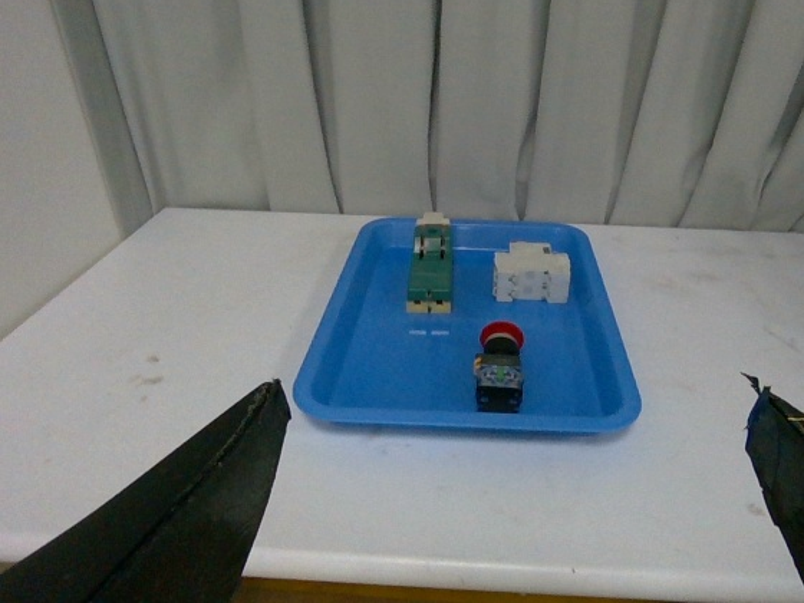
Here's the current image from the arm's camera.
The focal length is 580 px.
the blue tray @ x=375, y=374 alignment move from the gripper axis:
7.9 cm to the left; 25.4 cm down.
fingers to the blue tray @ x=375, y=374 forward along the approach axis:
30.1 cm.
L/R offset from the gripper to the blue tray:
7.9 cm to the left.
